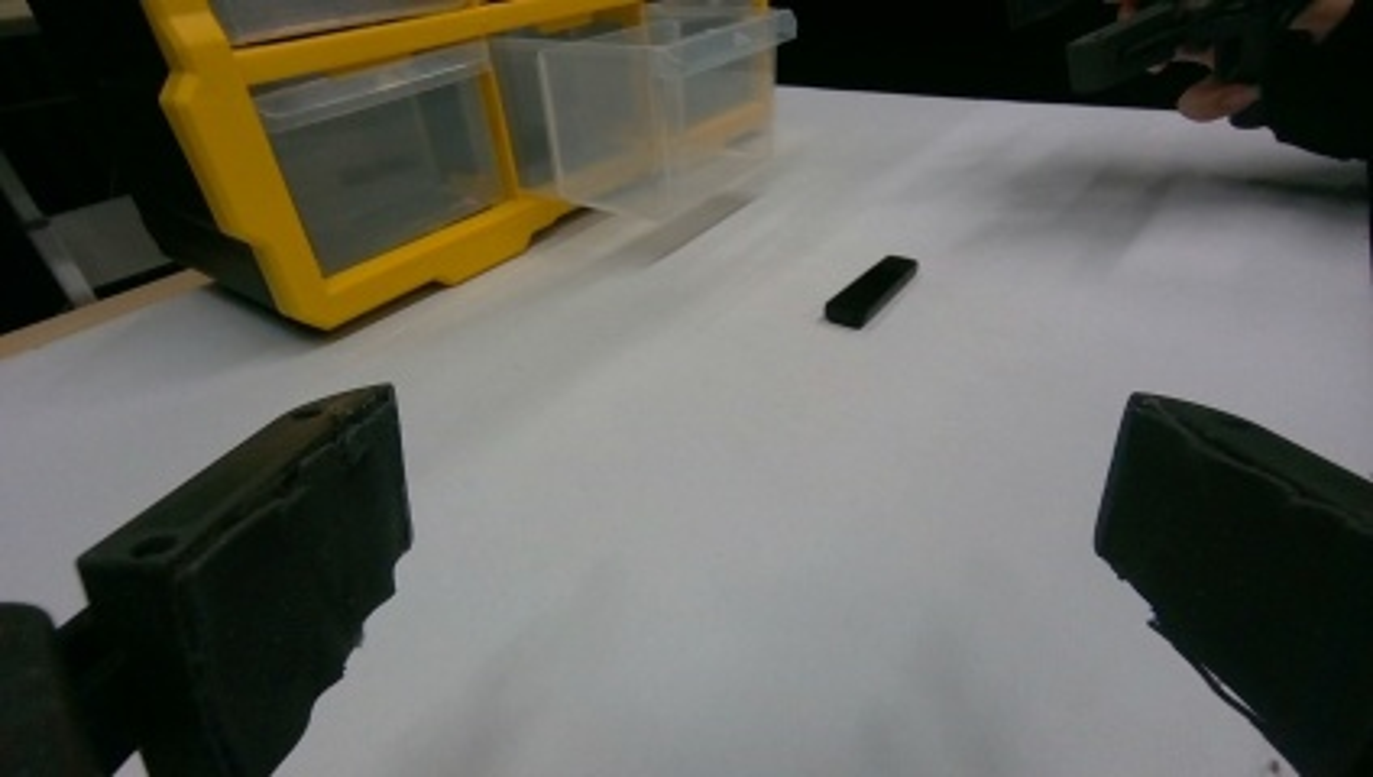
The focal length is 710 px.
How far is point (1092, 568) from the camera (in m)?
0.185
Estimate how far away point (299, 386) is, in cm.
28.9
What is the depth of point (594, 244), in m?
0.391
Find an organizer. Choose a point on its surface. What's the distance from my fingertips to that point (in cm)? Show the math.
Where the fingertips would meet: pixel (746, 435), depth ≈ 11.4 cm
Organizer: pixel (396, 140), depth ≈ 32.4 cm
Ahead = object depth − fingertip depth = 32.4 − 11.4 = 21.0 cm
Right of the fingertips ≈ -14.4 cm
Down from the fingertips ≈ -12.3 cm
Total distance = √(ahead² + right² + down²) = √(21.0² + (-14.4)² + (-12.3)²) = 28.3 cm
